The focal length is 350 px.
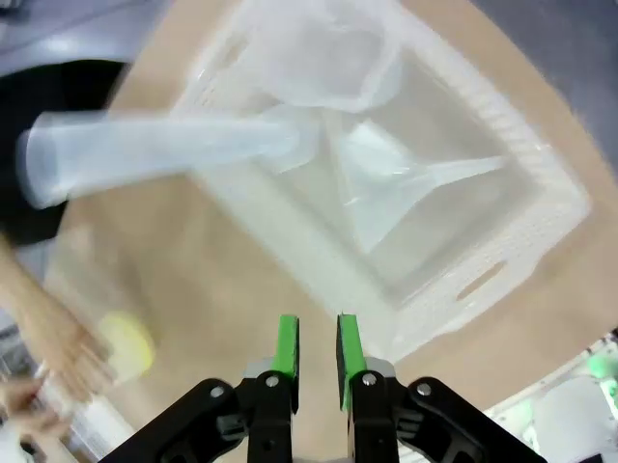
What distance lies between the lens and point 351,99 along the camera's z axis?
293mm

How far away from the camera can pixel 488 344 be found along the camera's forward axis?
31.8 centimetres

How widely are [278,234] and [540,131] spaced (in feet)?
0.822

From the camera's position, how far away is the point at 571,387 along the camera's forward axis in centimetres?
38.5

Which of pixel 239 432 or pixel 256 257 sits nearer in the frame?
pixel 239 432

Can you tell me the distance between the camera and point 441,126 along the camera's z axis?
27.4 centimetres

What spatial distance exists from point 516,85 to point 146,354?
58.3 centimetres

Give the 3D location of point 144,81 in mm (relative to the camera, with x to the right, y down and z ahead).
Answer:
(-198, -187, 357)

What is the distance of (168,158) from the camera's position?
0.176 metres

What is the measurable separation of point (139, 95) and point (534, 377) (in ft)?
1.836

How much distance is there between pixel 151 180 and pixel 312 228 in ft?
0.703

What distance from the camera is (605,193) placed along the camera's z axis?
0.766 ft

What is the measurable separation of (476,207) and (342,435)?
34.5cm

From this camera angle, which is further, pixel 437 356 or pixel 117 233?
pixel 117 233

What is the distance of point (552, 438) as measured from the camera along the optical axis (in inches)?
14.08

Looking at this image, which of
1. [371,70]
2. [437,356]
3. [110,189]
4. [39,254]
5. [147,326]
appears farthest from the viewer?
[39,254]

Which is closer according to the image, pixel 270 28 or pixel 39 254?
pixel 270 28

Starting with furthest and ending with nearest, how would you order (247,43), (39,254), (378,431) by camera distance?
(39,254) > (247,43) > (378,431)

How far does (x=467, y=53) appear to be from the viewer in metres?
0.245

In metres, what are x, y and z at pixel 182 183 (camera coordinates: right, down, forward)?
(-0.148, -0.063, 0.383)

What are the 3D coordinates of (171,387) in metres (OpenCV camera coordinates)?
(-0.236, 0.253, 0.525)

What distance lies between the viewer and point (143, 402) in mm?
583

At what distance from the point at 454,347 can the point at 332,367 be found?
143mm
